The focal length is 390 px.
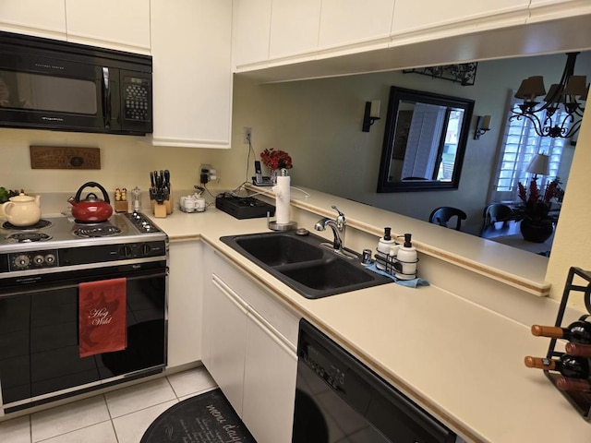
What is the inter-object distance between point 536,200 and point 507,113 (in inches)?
64.7

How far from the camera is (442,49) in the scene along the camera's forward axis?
55.6 inches

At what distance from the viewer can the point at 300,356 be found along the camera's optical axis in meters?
1.34

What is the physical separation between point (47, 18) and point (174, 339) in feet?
5.59

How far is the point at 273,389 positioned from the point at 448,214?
8.59 feet

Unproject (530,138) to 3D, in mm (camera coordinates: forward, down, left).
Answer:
(4578, -972, -2765)

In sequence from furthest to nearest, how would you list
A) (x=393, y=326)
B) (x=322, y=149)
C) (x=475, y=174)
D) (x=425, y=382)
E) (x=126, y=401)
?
(x=475, y=174), (x=322, y=149), (x=126, y=401), (x=393, y=326), (x=425, y=382)

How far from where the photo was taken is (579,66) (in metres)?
4.24

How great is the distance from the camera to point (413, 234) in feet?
5.59

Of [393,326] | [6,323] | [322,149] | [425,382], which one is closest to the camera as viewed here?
[425,382]

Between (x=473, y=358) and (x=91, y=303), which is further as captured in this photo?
(x=91, y=303)

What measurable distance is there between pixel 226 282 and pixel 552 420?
1394 mm

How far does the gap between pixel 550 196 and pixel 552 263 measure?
2336 mm

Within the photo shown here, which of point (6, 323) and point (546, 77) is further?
point (546, 77)

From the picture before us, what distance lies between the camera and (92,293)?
72.3 inches

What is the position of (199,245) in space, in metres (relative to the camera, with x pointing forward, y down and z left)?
(2.12, 0.13, 0.53)

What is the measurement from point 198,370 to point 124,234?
3.25ft

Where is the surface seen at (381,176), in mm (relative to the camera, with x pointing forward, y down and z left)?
(3600, -414, -799)

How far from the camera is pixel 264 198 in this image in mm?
2729

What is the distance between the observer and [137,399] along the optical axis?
210 centimetres

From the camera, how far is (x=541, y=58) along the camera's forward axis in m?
4.34

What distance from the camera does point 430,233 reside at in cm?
176

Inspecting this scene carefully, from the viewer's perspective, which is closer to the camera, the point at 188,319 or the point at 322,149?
the point at 188,319
